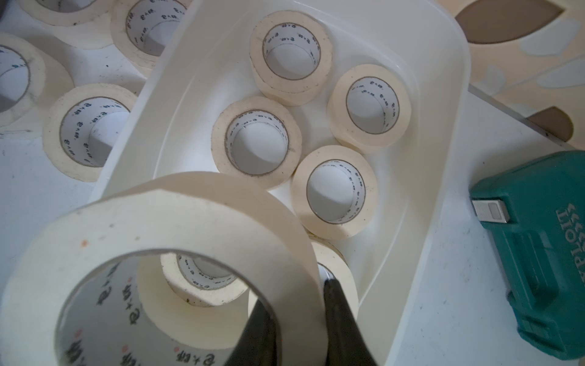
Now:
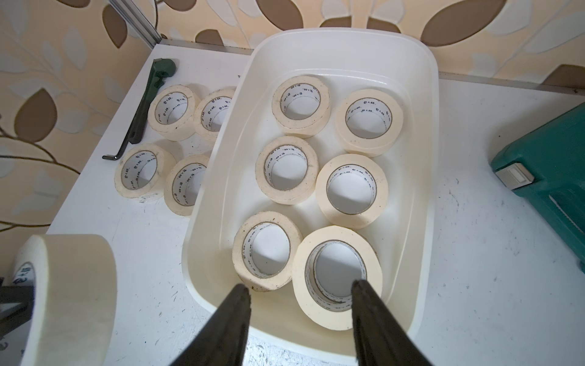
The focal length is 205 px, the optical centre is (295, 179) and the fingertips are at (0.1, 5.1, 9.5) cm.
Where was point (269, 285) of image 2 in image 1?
[212, 300]
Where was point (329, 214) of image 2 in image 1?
[303, 217]
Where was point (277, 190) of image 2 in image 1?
[240, 173]
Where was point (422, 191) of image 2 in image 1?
[419, 214]
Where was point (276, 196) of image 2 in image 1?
[238, 182]
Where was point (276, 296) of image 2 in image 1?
[219, 309]
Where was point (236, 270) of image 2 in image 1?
[165, 276]
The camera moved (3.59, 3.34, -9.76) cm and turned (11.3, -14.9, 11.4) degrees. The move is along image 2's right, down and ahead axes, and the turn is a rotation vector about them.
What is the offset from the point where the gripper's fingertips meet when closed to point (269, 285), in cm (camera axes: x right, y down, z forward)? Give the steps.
In image 1: (212, 300)
Lens distortion: small
Without the rotation = (212, 300) rotated by (-11.3, 14.9, -11.4) degrees = (293, 364)
Disparity in y = 364 − 285 = 79 px
Pixels from centre = 364 − 179 = 185 px
Depth = (focal length × move down − pixels from centre × move ahead) / disparity = (205 × 3.34 − 185 × (-9.76)) / 79 = (684.7 − (-1805.6)) / 79 = 2490.3 / 79 = 31.5 cm
Right of the camera ≈ -4.0 cm
Down from the camera ≈ 15.3 cm
From the fingertips = (right, down, depth) − fingertips = (-4.0, 15.3, 31.5) − (0.1, 5.1, 9.5) = (-4.1, 10.2, 22.0) cm
If I closed now, would that point be between the fingertips? no
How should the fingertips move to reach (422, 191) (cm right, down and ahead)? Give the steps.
In image 1: (419, 214)
Lens distortion: small
Without the rotation = (419, 214) rotated by (-11.3, 14.9, -11.4) degrees = (528, 232)
Disparity in x = 528 − 422 = 106 px
Pixels from centre = 528 − 295 = 233 px
Depth = (focal length × move right − pixels from centre × move ahead) / disparity = (205 × 3.59 − 233 × (-9.76)) / 106 = (735.95 − (-2274.08)) / 106 = 3010.03 / 106 = 28.4 cm
Right of the camera ≈ 17.7 cm
Down from the camera ≈ 1.5 cm
From the fingertips = (right, down, depth) − fingertips = (17.7, 1.5, 28.4) − (0.1, 5.1, 9.5) = (17.6, -3.6, 18.9) cm
If I closed now, would that point be between the fingertips? no
